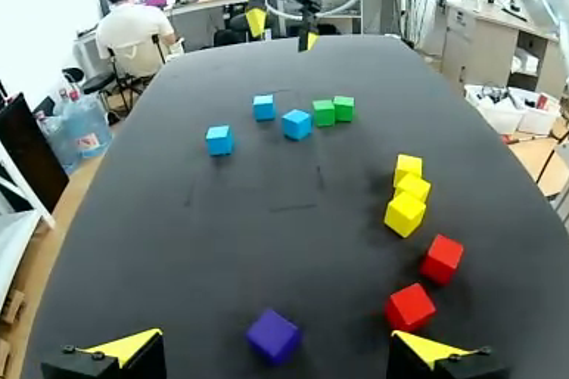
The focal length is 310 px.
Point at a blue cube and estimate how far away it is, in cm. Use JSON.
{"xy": [298, 123], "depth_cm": 41.8}
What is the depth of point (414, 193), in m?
0.31
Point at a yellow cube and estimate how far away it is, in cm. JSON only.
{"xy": [406, 211], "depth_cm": 29.3}
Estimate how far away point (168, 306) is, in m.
0.28
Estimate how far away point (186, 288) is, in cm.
29.5
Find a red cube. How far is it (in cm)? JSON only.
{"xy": [442, 260], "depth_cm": 25.2}
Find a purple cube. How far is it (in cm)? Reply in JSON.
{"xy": [271, 334], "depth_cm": 22.8}
